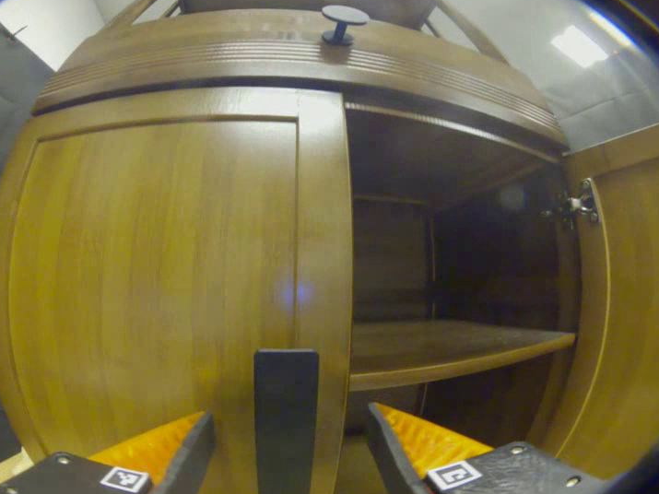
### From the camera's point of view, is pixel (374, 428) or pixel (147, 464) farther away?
pixel (374, 428)

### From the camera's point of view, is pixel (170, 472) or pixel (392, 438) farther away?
pixel (392, 438)

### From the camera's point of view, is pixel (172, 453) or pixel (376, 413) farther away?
pixel (376, 413)

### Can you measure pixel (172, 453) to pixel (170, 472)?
0.6in

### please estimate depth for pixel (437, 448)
3.5in

